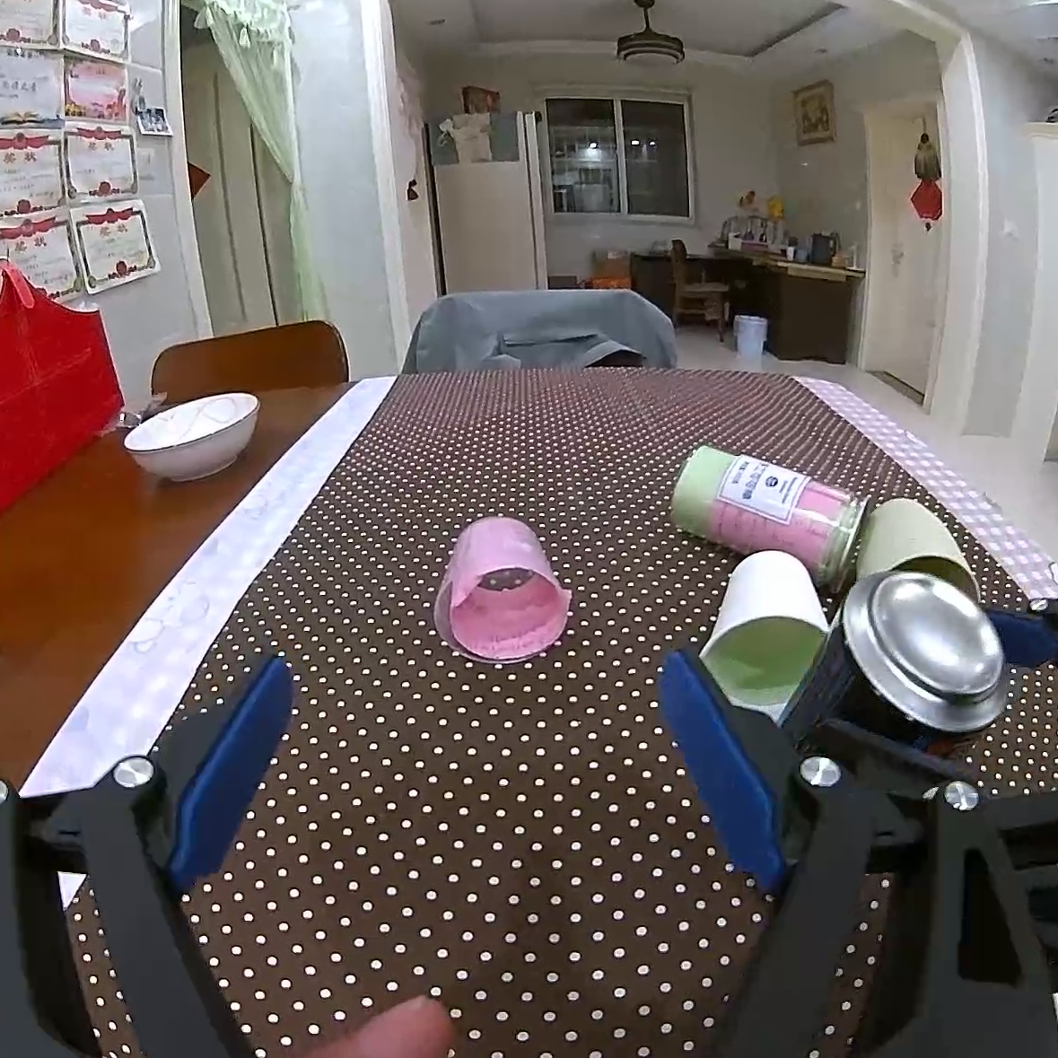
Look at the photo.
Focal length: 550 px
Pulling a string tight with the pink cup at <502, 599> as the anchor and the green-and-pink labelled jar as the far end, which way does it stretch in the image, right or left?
right
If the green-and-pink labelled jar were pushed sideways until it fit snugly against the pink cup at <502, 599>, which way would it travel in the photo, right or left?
left
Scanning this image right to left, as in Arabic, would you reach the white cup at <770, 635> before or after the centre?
before
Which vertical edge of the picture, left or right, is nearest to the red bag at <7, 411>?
left
